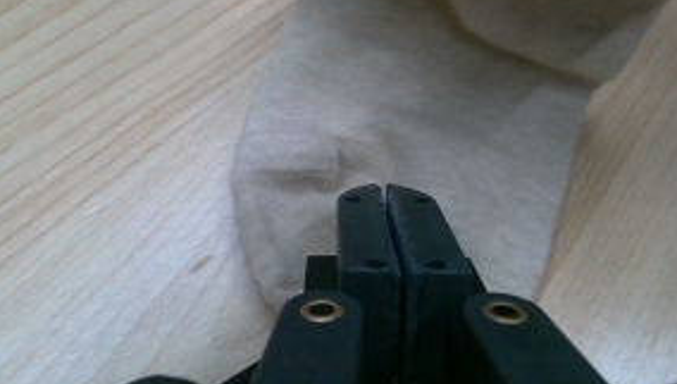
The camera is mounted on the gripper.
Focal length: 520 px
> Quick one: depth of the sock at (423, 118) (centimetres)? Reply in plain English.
Roughly 11.6 cm from the viewpoint.
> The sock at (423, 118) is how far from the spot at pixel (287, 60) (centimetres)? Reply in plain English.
Estimated: 4.1 cm.
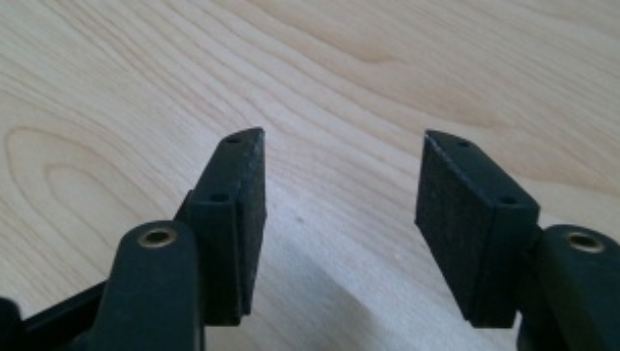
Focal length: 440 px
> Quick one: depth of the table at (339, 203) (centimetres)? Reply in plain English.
Roughly 14.6 cm from the viewpoint.
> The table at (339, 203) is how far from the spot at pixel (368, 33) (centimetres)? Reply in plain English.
Estimated: 9.0 cm.
